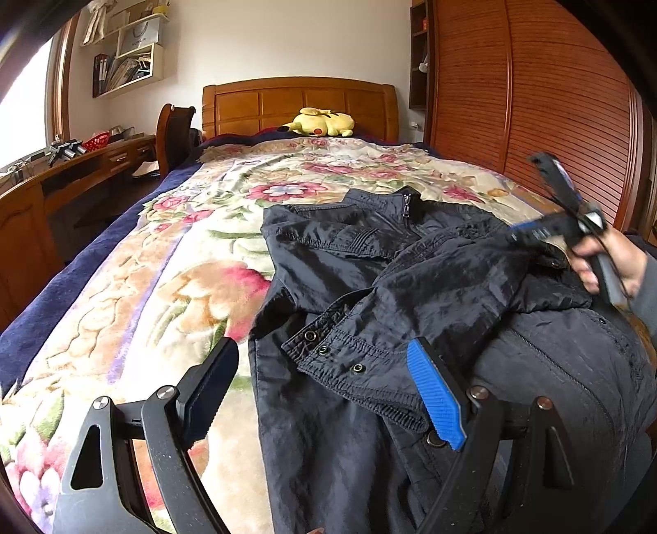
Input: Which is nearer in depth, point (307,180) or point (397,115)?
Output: Point (307,180).
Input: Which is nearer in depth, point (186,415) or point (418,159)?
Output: Point (186,415).
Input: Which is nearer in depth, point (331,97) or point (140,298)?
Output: Point (140,298).
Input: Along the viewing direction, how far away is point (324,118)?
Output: 136.5 cm.
